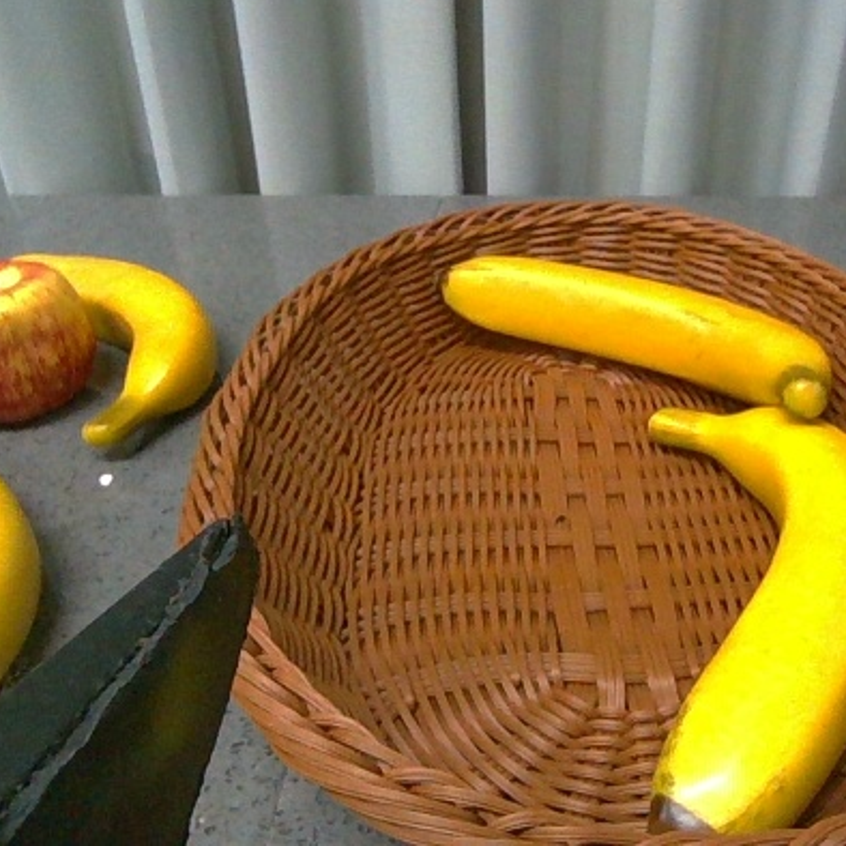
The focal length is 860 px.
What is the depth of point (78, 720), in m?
0.07
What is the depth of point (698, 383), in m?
0.38
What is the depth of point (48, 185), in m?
0.66
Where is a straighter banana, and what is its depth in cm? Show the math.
Position in the image: (634, 325)
Edges: (628, 363), (652, 279)
Size in the image = sqrt((652 - 628)**2 + (363 - 279)**2) = 87 px
Physical size ~ 4.0 cm
Depth = focal length * physical size / size in the image = 860 * 4.0 / 87 = 39.5 cm
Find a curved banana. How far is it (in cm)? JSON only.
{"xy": [797, 632], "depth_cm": 23.0}
